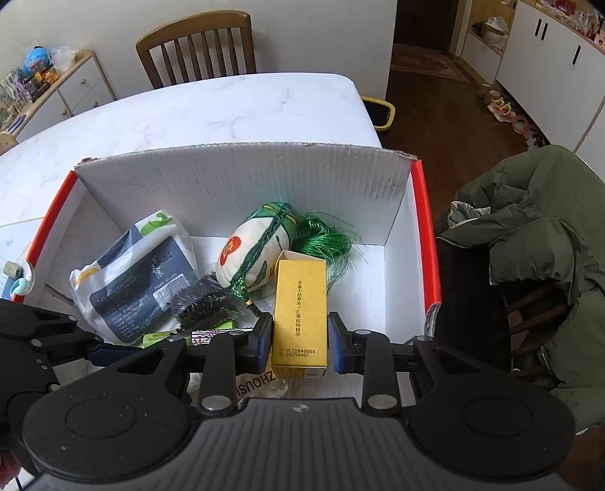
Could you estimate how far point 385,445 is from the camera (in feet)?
0.14

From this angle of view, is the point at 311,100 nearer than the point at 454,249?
Yes

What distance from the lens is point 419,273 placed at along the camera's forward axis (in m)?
0.13

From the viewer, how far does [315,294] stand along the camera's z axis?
0.454ft

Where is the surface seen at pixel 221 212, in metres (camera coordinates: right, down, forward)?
(-0.065, -0.033, 0.226)

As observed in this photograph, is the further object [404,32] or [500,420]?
[404,32]

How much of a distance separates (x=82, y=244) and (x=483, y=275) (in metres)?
0.70

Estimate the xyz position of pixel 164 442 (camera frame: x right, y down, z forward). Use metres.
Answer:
(-0.026, 0.036, 0.040)

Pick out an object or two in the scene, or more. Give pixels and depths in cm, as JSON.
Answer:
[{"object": "white cardboard box", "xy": [242, 188], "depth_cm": 20.0}, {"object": "yellow carton", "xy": [300, 313], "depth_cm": 13.3}, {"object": "marble table", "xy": [212, 110], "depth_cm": 37.2}]

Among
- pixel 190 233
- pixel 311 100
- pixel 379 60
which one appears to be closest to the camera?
pixel 190 233

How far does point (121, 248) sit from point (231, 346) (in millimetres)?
163

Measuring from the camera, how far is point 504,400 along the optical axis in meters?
0.05

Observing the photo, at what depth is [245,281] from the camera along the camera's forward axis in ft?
0.56

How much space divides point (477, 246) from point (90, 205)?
0.69m

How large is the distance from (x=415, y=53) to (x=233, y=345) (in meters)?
2.88

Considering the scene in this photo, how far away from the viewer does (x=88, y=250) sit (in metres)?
0.21

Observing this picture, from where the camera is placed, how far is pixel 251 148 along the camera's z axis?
0.17 metres

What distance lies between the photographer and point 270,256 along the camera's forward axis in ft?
0.58
